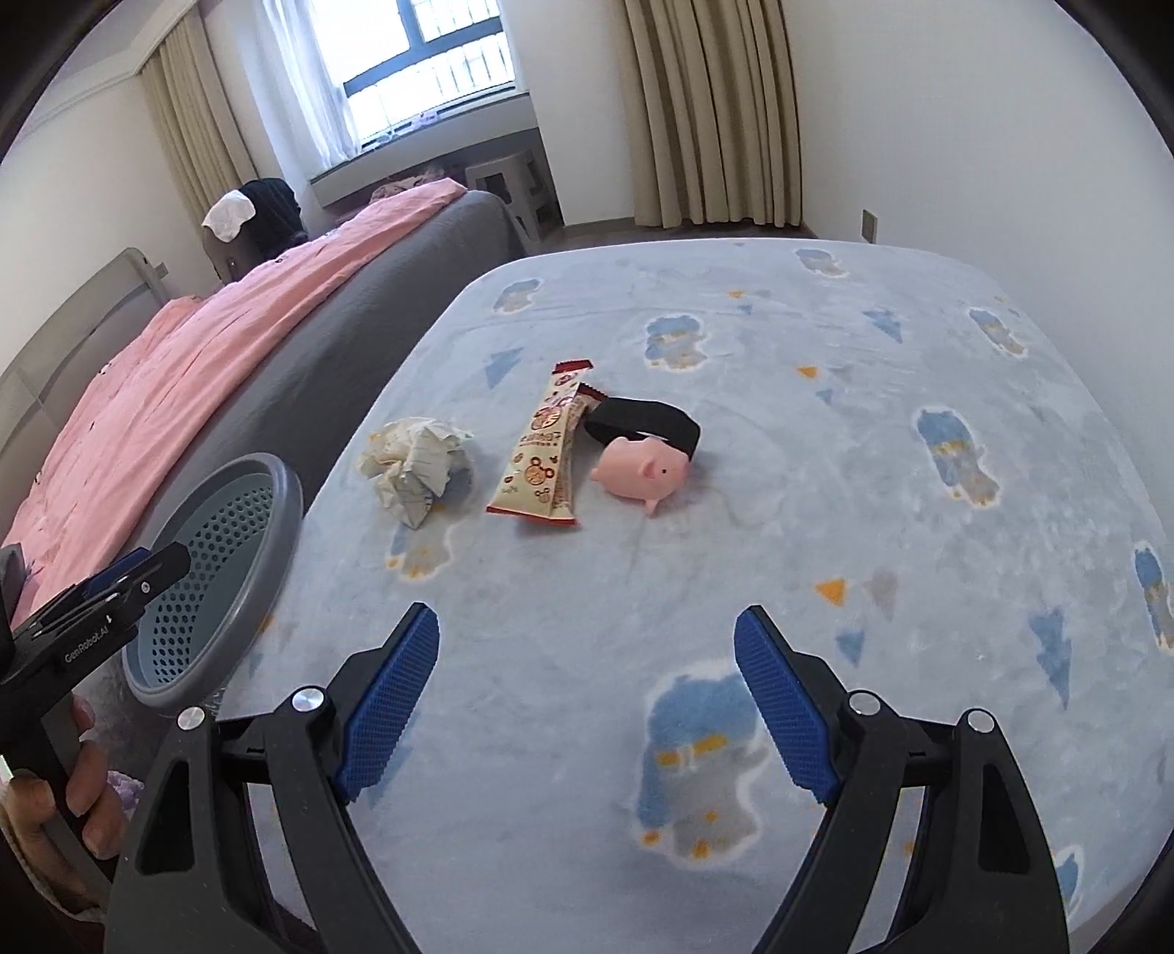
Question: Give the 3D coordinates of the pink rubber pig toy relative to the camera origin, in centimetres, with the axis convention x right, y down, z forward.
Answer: (2.9, -1.1, 22.2)

